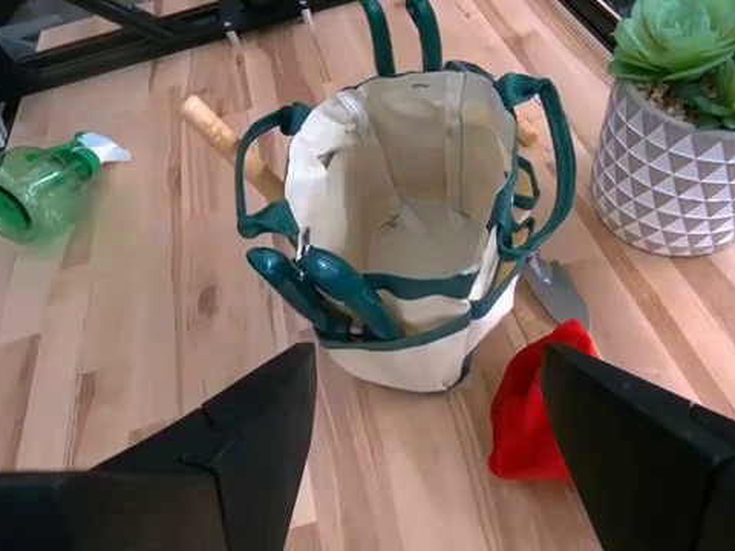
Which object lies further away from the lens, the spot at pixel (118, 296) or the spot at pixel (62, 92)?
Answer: the spot at pixel (62, 92)
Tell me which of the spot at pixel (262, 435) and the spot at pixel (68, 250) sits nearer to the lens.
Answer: the spot at pixel (262, 435)
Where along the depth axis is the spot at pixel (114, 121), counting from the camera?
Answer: 62.8 centimeters
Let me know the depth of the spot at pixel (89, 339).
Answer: 44.0 centimeters
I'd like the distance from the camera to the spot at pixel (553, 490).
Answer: 30.4 centimeters
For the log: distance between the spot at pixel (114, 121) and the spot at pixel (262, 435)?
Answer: 66.8 centimeters
